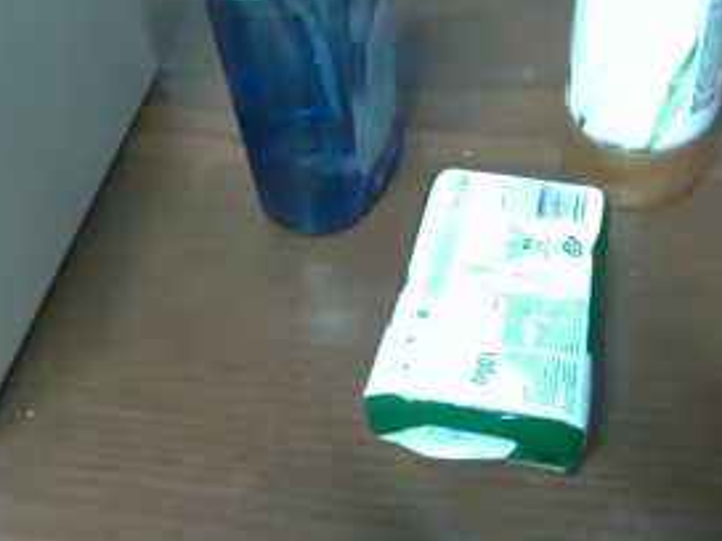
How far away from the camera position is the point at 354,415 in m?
0.244

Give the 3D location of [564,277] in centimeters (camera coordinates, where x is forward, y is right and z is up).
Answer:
(23.5, 5.6, -0.2)

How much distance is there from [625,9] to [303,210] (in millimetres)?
114

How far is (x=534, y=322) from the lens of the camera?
225 mm

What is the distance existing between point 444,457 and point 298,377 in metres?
0.052

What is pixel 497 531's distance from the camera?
0.216 meters

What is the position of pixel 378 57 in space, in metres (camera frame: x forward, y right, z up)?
(0.269, 0.006, 0.065)

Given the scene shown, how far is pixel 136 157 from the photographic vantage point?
33.0cm

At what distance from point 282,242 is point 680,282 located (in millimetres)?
129

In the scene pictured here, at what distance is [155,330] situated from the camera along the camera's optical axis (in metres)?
0.273

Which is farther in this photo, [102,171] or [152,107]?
[152,107]

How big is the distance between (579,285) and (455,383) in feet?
0.155

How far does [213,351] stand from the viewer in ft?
0.869

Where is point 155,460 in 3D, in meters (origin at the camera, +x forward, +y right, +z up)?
(0.242, -0.058, -0.054)

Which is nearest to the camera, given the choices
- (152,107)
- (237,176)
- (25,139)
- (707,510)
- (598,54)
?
(707,510)

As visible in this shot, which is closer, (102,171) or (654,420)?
(654,420)

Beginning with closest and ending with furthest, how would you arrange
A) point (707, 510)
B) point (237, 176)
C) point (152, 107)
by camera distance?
point (707, 510) → point (237, 176) → point (152, 107)

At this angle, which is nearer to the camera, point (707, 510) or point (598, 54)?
point (707, 510)

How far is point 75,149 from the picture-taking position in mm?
308

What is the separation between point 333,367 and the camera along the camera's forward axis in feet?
0.841

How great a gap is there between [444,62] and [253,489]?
0.195m

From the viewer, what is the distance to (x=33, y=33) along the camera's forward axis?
27.8cm

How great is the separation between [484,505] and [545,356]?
1.67 inches
